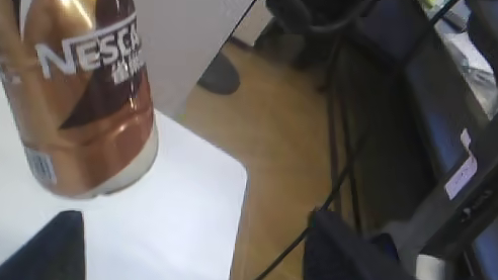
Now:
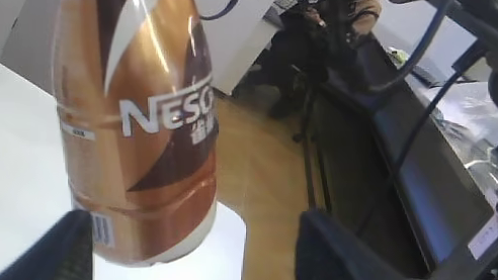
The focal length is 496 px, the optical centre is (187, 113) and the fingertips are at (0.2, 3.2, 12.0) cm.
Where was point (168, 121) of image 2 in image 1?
[85, 62]
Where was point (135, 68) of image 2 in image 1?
[45, 13]
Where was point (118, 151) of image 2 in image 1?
[43, 92]
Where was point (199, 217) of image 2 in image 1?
[135, 151]
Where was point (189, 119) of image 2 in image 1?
[107, 60]
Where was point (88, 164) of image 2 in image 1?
[23, 107]
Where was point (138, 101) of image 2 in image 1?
[52, 44]
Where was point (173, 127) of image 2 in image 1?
[91, 68]
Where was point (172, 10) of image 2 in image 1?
out of view
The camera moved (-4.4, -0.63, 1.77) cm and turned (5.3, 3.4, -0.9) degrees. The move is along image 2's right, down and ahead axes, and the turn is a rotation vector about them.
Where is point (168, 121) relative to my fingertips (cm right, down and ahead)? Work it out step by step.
Same point in image 1: (85, 62)
Lens distortion: small
Corrected for the turn = (85, 62) rotated by (-5.3, -3.4, 0.9) degrees = (55, 106)
Disparity in x = 55 - 168 = -113 px
Pixels from centre = 55 - 187 = -132 px
Depth = (focal length · move right - pixels from centre · move ahead) / disparity = (496 · (-4.4) - (-132) · 1.77) / (-113) = (-2182.4 - (-233.64)) / (-113) = -1948.76 / (-113) = 17.2 cm
Right of the camera = (x - centre x) · depth / focal length = (168 - 187) · 17.2 / 496 = -0.7 cm
Down from the camera = (y - centre y) · depth / focal length = (121 - 113) · 17.2 / 496 = 0.3 cm
From the fingertips = (right, down, depth) - fingertips = (-0.7, 0.3, 17.2) - (0.2, 3.2, 12.0) = (-0.9, -2.9, 5.2) cm
Between the fingers? no
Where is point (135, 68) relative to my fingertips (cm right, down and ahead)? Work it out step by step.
Same point in image 1: (45, 13)
Lens distortion: small
Corrected for the turn = (45, 13) rotated by (-5.3, -3.4, 0.9) degrees = (16, 56)
Disparity in x = 16 - 135 = -119 px
Pixels from centre = 16 - 187 = -171 px
Depth = (focal length · move right - pixels from centre · move ahead) / disparity = (496 · (-4.4) - (-171) · 1.77) / (-119) = (-2182.4 - (-302.67)) / (-119) = -1879.73 / (-119) = 15.8 cm
Right of the camera = (x - centre x) · depth / focal length = (135 - 187) · 15.8 / 496 = -1.7 cm
Down from the camera = (y - centre y) · depth / focal length = (68 - 113) · 15.8 / 496 = -1.4 cm
From the fingertips = (right, down, depth) - fingertips = (-1.7, -1.4, 15.8) - (0.2, 3.2, 12.0) = (-1.9, -4.6, 3.8) cm
Between the fingers? no
